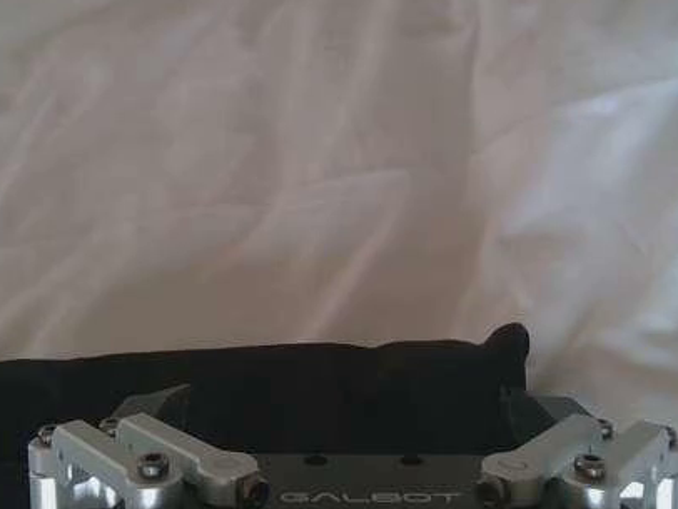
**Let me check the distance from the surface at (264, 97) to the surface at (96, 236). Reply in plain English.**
About 12.7cm.

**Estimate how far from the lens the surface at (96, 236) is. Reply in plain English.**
35.2cm from the camera.

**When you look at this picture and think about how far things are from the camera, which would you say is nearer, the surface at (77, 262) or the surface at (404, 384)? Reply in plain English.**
The surface at (404, 384) is closer to the camera.

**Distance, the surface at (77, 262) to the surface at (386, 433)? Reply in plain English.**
Roughly 19.9cm in a straight line.

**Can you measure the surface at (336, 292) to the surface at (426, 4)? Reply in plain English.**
Somewhere around 20.7cm.

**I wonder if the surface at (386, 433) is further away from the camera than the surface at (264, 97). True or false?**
false

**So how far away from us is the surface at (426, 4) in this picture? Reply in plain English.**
That's 40.4cm.

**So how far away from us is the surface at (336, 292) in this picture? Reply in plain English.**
Approximately 30.4cm.

